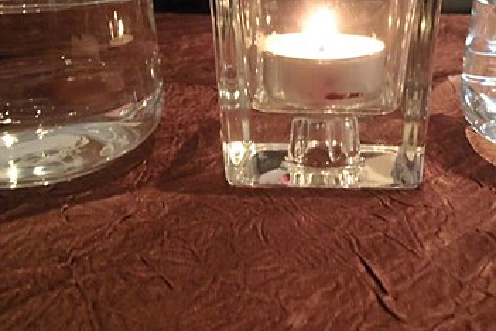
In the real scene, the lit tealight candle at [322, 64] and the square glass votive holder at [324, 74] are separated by 3 mm, point to point.
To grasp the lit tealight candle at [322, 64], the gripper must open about 38 mm.
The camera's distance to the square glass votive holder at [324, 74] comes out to 266 mm.
